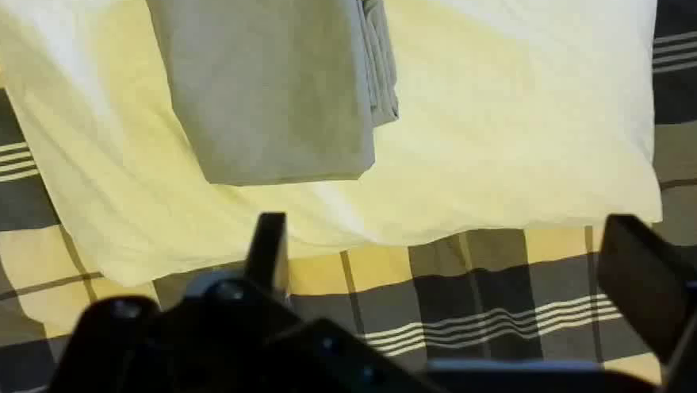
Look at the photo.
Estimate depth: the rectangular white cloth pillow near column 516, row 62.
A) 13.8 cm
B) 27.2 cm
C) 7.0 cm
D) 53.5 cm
D) 53.5 cm
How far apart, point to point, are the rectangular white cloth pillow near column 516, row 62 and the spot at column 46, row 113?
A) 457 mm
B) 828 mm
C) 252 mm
A) 457 mm
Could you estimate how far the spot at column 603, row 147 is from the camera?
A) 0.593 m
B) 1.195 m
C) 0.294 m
A) 0.593 m
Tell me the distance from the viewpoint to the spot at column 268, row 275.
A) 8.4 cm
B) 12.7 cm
B) 12.7 cm
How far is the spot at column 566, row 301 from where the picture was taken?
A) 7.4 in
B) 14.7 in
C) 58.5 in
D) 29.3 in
D) 29.3 in
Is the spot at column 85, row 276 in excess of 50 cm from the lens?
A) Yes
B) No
A) Yes
